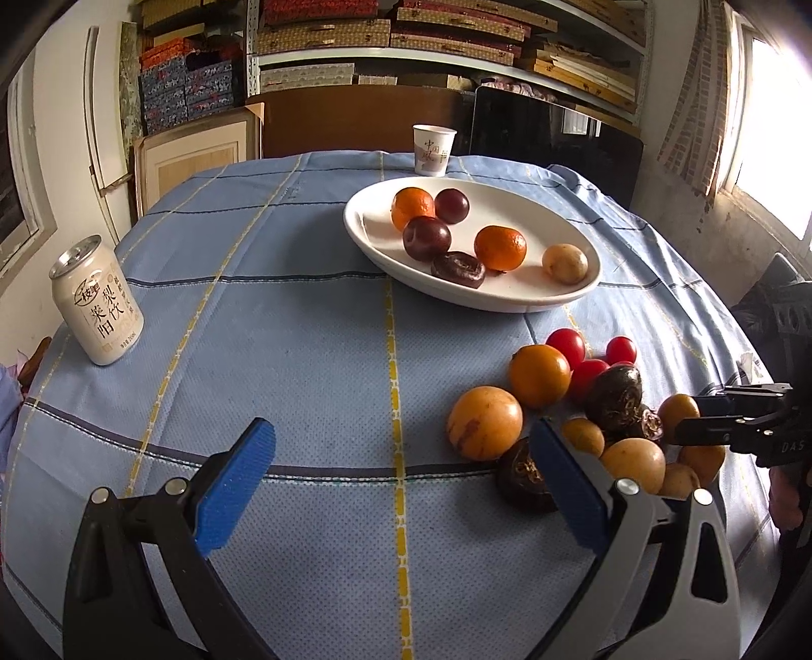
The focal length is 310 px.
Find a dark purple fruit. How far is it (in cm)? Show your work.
Location: (427, 237)
Edges: (405, 249), (447, 226)
Apparent span = sqrt((447 - 405)^2 + (249 - 226)^2) = 48 px
True span ≈ 3.9 cm
Depth = focal length * true span / apparent span = 310 * 3.9 / 48 = 25.2 cm
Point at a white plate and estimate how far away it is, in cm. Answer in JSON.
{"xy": [520, 285], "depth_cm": 25.5}
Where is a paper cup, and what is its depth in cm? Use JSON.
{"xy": [432, 140], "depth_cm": 42.7}
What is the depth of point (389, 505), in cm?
13.4
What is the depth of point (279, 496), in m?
0.131
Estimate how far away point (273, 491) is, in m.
0.133
